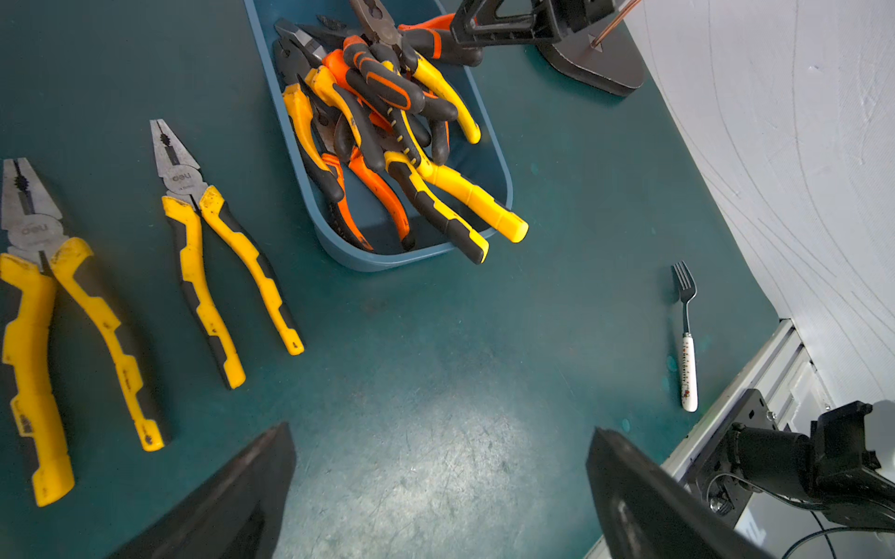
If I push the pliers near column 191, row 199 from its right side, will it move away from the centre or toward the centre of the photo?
away from the centre
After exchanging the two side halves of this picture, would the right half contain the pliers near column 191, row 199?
yes
